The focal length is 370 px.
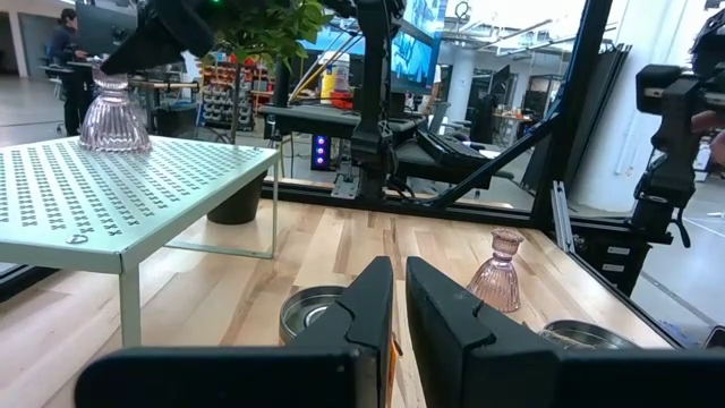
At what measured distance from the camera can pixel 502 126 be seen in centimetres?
328.1

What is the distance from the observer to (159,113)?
3028mm

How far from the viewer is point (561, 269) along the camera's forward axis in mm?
513

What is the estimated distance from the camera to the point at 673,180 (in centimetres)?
56.8

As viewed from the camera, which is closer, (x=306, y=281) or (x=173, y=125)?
(x=306, y=281)

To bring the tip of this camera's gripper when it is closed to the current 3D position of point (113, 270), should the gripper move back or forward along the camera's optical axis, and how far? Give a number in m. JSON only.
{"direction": "forward", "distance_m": 0.077}

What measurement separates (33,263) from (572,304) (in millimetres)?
486

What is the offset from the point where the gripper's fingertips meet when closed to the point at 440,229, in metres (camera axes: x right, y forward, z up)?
(0.107, 0.471, -0.015)

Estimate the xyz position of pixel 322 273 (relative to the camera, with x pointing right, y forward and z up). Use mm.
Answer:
(-50, 428, -76)

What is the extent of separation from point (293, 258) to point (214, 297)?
0.109 meters

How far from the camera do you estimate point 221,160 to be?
0.382 meters

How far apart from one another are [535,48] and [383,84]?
3.339m

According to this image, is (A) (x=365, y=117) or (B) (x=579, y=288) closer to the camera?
(B) (x=579, y=288)

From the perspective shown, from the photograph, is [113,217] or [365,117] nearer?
[113,217]

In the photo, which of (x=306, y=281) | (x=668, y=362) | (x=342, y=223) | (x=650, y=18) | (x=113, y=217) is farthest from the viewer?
(x=650, y=18)

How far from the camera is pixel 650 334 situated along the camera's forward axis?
0.379 metres

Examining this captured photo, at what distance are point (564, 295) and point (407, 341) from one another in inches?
9.28

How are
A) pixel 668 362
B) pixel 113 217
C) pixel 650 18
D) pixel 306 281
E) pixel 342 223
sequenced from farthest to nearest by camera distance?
1. pixel 650 18
2. pixel 342 223
3. pixel 306 281
4. pixel 113 217
5. pixel 668 362

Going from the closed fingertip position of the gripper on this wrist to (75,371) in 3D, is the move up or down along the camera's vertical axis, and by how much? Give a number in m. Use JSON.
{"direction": "down", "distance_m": 0.104}

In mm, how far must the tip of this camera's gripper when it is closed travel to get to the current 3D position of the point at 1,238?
207

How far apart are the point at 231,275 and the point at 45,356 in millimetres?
164

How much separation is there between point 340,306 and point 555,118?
657 millimetres

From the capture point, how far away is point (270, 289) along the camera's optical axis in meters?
0.390

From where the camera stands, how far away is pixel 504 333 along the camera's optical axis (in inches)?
2.45

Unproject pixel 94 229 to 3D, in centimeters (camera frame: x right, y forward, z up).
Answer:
(-15.3, 20.4, -1.2)

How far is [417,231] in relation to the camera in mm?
567

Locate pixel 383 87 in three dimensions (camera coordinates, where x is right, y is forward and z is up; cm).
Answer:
(3.3, 67.4, 22.1)
